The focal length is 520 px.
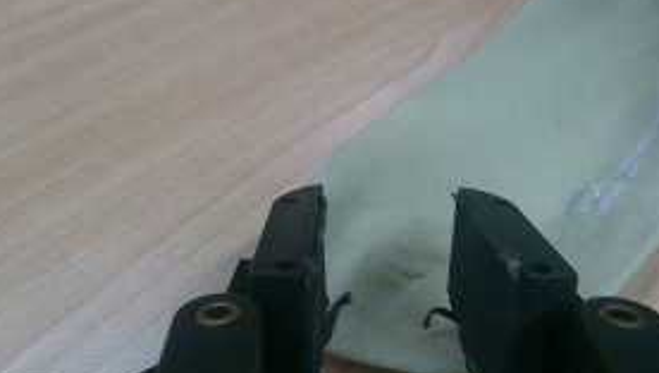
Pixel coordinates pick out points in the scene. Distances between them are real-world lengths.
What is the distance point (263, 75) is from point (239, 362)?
0.361 ft

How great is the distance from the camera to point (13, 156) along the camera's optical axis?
140mm

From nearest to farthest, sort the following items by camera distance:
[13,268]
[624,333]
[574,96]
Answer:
[624,333] → [13,268] → [574,96]

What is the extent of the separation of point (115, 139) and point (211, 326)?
0.302ft

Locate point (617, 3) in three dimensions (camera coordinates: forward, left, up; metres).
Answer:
(0.169, -0.094, 0.060)

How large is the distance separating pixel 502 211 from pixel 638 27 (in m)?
0.116

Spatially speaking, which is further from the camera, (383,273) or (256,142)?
(256,142)

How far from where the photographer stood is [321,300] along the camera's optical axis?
83 millimetres

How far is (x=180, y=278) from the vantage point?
0.400 ft

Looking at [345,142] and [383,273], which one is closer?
[383,273]

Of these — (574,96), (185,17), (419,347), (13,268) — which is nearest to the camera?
(419,347)

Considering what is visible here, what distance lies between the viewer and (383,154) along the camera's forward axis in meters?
0.125

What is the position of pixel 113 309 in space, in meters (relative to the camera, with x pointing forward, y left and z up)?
(0.118, 0.049, -0.028)

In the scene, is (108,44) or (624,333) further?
(108,44)

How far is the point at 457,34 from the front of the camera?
16.7 centimetres

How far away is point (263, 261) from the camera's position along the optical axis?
0.075 metres

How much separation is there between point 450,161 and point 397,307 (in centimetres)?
4.3

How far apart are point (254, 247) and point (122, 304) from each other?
0.107ft

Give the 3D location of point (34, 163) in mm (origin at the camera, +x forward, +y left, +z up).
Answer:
(139, 78, 6)

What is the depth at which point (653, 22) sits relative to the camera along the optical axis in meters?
0.166

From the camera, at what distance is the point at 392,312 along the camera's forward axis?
99mm

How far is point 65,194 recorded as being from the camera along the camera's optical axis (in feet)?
0.440
